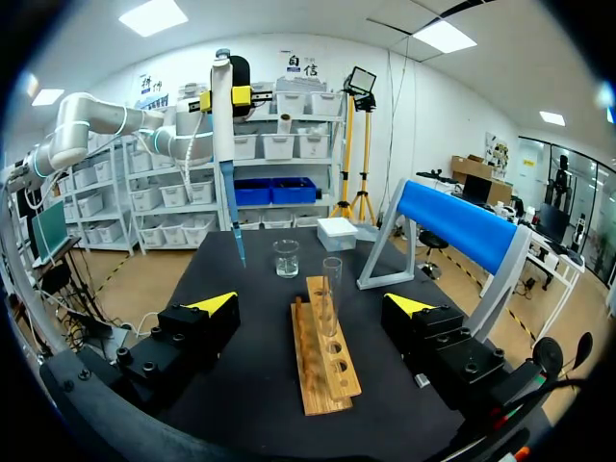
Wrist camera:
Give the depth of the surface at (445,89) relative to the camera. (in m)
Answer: 2.185 m.
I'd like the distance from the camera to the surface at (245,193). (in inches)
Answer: 69.5 in.
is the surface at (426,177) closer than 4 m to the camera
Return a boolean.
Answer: True
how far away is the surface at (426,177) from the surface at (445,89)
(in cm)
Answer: 180.9 cm.
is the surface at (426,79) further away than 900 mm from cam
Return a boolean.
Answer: True
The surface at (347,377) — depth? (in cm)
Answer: 18.9 cm.
